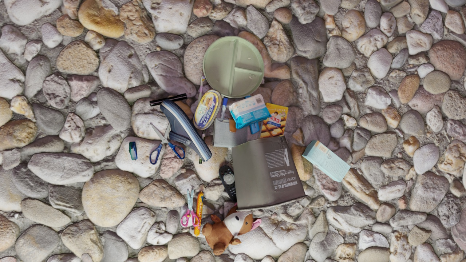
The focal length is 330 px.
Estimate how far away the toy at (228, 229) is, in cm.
116.2
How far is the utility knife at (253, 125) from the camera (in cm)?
123.2
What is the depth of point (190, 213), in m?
1.167
